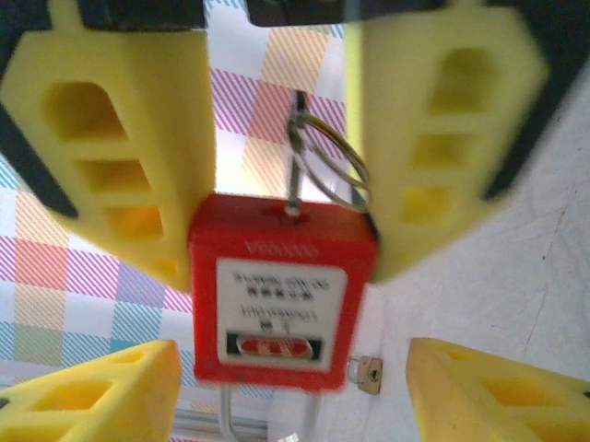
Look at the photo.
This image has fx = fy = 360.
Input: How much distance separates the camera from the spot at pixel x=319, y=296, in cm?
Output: Close to 7.7 centimeters.
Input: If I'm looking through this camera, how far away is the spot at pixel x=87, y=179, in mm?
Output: 60 millimeters from the camera.
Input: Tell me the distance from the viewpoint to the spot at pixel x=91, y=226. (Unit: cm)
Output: The depth is 6.7 centimeters.
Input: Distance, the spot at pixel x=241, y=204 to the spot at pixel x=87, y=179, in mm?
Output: About 30 millimeters apart.
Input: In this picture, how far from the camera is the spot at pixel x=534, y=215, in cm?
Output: 19.1 centimeters, roughly.
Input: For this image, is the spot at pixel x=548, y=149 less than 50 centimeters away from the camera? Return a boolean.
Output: true
